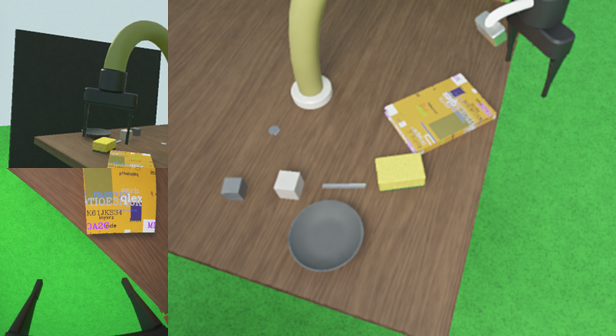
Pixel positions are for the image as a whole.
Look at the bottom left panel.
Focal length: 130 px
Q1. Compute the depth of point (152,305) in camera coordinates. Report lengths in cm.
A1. Roughly 160.6 centimeters from the viewpoint.

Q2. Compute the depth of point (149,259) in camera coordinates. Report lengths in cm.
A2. Roughly 27.7 centimeters from the viewpoint.

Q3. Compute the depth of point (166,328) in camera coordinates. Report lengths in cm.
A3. Roughly 7.2 centimeters from the viewpoint.

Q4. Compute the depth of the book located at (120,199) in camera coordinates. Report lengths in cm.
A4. Roughly 21.1 centimeters from the viewpoint.

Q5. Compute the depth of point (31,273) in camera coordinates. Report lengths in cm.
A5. Roughly 137.3 centimeters from the viewpoint.

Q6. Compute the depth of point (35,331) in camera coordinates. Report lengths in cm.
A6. Roughly 185.3 centimeters from the viewpoint.

